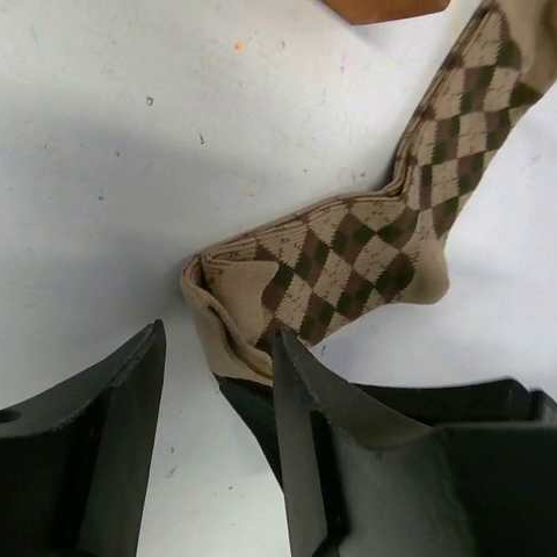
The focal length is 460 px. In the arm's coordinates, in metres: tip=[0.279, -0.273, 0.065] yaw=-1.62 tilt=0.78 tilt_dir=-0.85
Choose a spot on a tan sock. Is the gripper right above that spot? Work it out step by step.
Tan sock: at (326, 263)
Going straight down, the gripper lands at: (146, 283)
Error right in the image: about 0.095 m
Error up in the image: about -0.006 m, after correcting for the viewing angle (in raw pixels, the point is above the landing spot)
Image right, in the arm's axes = (cos(yaw), sin(yaw)) = (cos(-1.62), sin(-1.62)) = (-0.049, -0.999)
Image up, in the arm's axes = (-sin(yaw), cos(yaw)) = (0.999, -0.049)
Move = error right * image right + error up * image up = 0.095 * (-0.049, -0.999) + (-0.006) * (0.999, -0.049) = (-0.011, -0.095) m
New position = tip + move = (0.279, -0.273) + (-0.011, -0.095) = (0.268, -0.368) m
Length of the move = sqrt((-0.011)^2 + (-0.095)^2) = 0.096 m
Lined up (within 0.02 m)? 0.096 >= 0.02, so no
